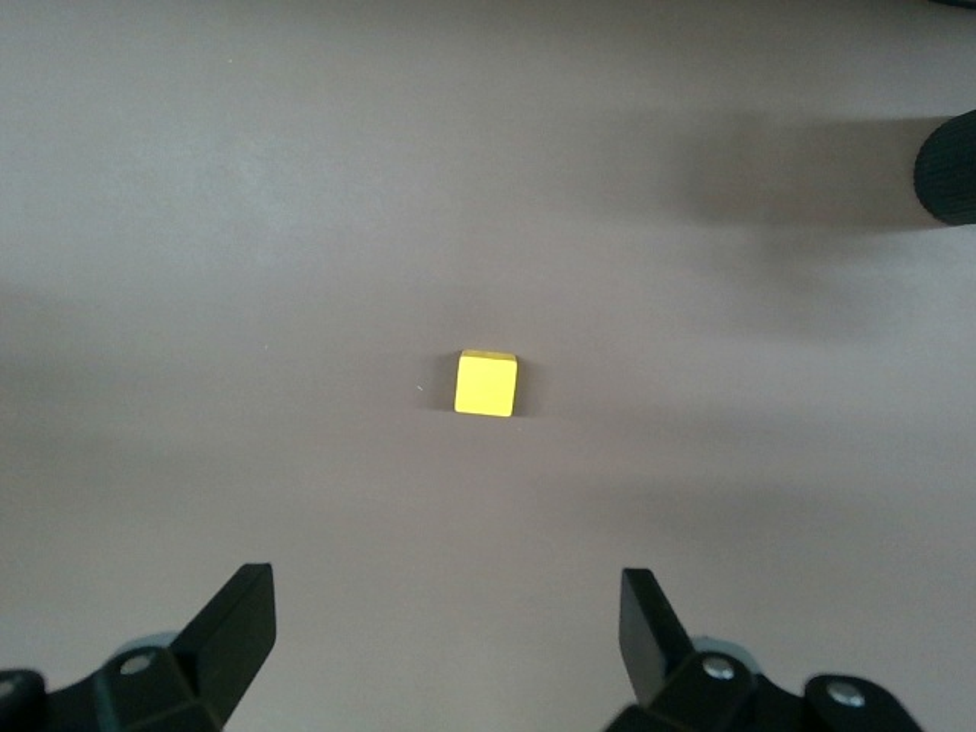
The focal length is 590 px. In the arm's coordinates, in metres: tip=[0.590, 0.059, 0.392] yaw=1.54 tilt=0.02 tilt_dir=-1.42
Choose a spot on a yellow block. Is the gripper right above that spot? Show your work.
Yellow block: at (485, 385)
Where the gripper would land: (484, 390)
Gap right in the image ≈ 0.002 m
Gap up in the image ≈ 0.004 m
Image right, in the arm's axes = (cos(yaw), sin(yaw)) = (cos(1.54), sin(1.54)) = (0.031, 1.000)
Image up, in the arm's axes = (-sin(yaw), cos(yaw)) = (-1.000, 0.031)
Move = gap right × image right + gap up × image up = 0.002 × (0.031, 1.000) + 0.004 × (-1.000, 0.031) = (-0.004, 0.002) m
Goal = tip + move = (0.590, 0.059) + (-0.004, 0.002) = (0.586, 0.061) m
Length of the move = √((-0.004)² + 0.002²) = 0.004 m
Lined up (within 0.02 m)? 0.004 < 0.02, so yes
